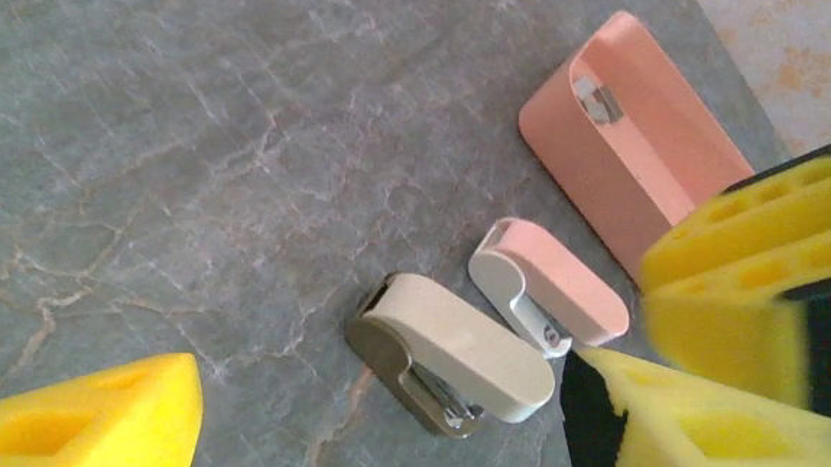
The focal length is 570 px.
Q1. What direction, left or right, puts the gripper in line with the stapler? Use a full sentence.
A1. Relative to the end effector, the stapler falls on the right.

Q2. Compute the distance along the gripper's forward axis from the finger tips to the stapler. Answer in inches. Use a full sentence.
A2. The forward distance from the fingertips along the tool axis to the stapler is 2.8 in.

